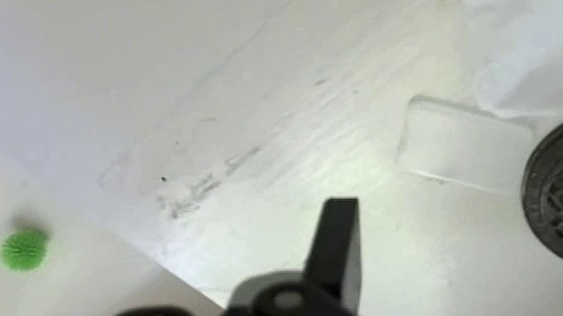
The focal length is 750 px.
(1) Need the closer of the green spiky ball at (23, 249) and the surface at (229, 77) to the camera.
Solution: The surface at (229, 77).
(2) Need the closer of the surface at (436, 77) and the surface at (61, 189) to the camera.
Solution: The surface at (436, 77).
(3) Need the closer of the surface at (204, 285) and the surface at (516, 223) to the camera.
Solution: The surface at (516, 223).
